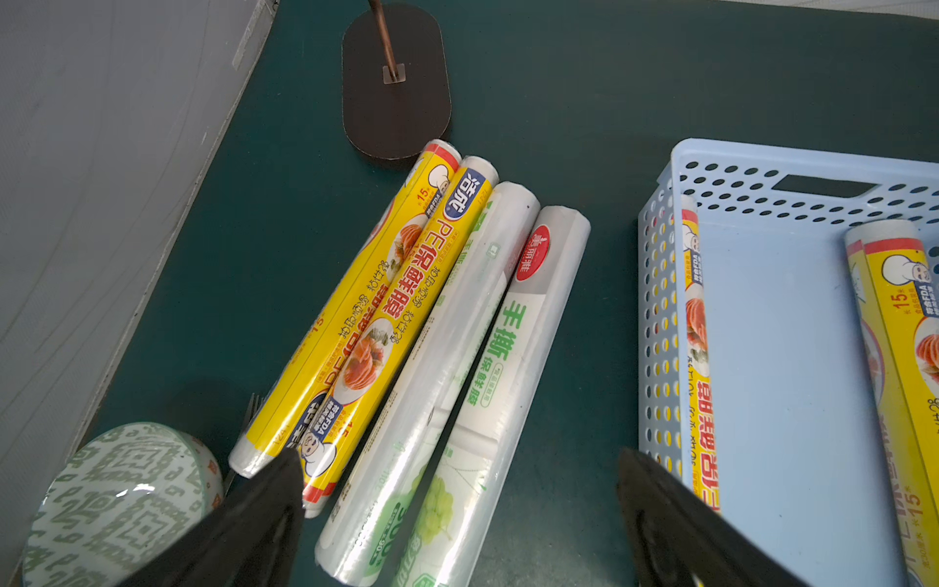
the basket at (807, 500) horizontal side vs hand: Right
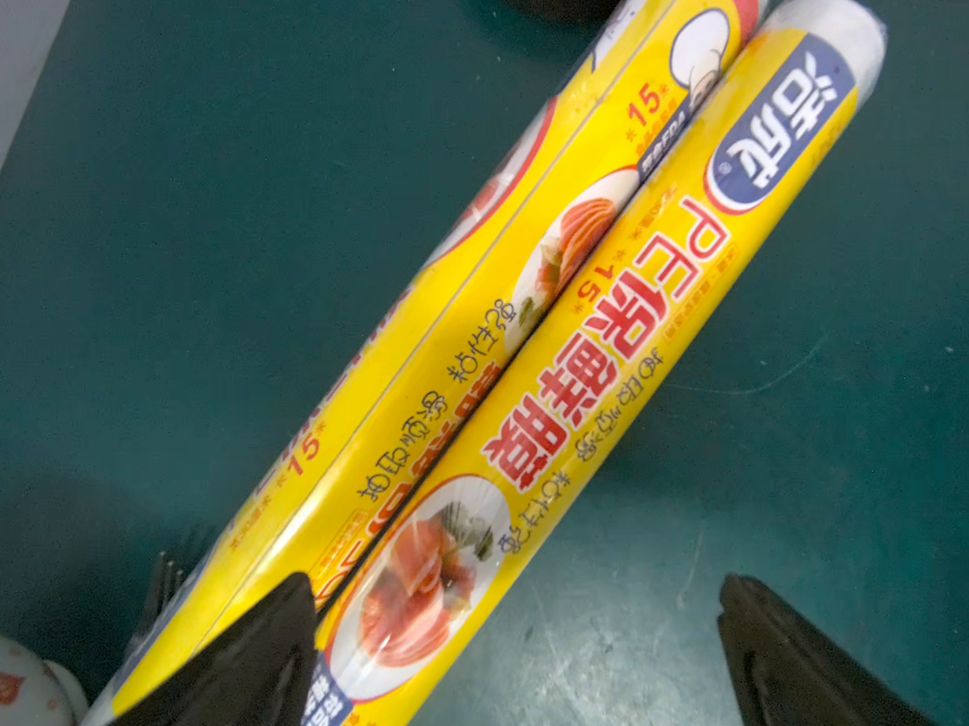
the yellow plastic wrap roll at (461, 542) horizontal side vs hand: Left
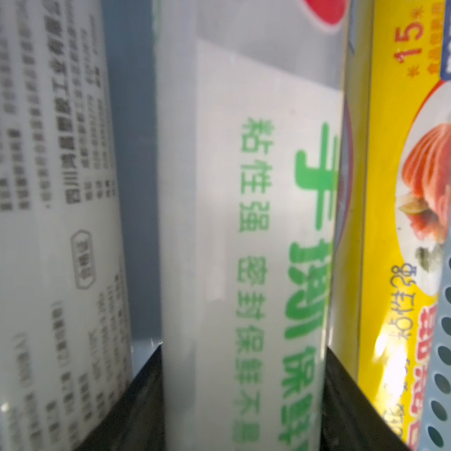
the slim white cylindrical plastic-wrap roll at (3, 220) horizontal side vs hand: Left
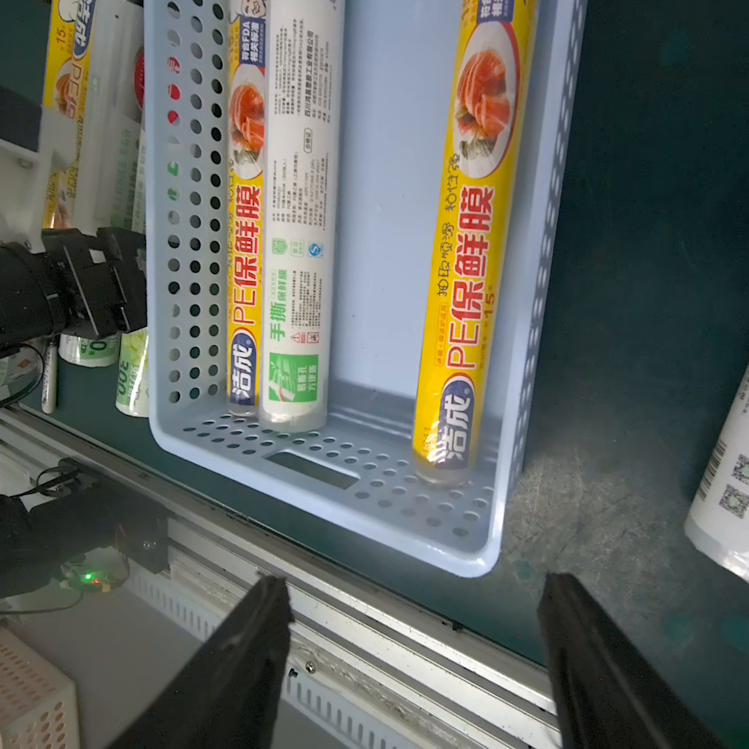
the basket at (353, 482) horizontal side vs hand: Left
